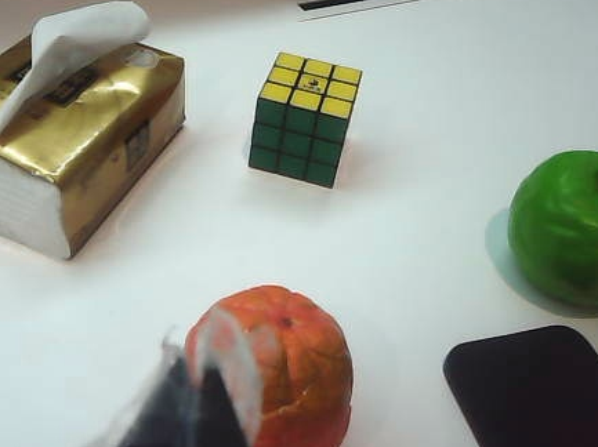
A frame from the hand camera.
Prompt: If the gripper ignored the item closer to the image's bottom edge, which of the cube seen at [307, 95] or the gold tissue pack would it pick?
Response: the cube

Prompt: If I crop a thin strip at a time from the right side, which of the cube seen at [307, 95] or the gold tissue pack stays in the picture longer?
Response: the gold tissue pack

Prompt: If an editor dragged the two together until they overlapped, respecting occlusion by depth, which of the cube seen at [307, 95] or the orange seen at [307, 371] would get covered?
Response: the cube

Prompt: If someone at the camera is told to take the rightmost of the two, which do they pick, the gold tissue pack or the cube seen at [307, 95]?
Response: the cube

